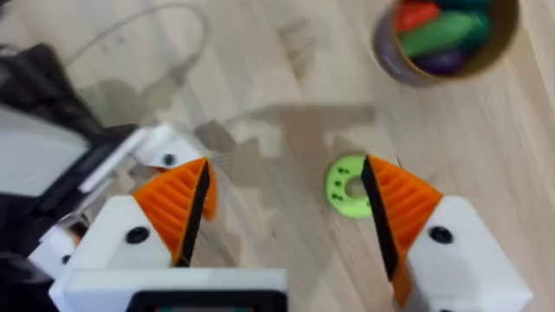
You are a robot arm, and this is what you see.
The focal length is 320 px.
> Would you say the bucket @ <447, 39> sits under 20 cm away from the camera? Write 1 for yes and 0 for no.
0
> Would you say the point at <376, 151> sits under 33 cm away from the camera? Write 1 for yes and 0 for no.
0
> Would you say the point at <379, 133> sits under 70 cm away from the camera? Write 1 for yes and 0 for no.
1
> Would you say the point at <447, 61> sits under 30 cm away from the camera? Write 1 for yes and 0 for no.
0
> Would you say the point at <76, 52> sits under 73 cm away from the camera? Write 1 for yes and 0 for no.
1
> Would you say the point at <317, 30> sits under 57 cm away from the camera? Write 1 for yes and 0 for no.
1
